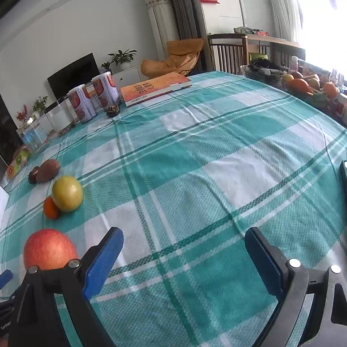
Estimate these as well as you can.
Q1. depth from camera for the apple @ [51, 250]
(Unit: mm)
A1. Around 107 mm

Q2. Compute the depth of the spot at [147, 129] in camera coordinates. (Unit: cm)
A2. Around 30.5 cm

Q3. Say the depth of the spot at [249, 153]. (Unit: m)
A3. Around 0.206 m

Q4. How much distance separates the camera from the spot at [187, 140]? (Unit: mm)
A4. Around 255 mm

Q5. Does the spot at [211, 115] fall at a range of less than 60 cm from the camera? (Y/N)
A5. Y

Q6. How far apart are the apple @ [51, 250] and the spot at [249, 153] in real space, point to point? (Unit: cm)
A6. Around 25.8 cm

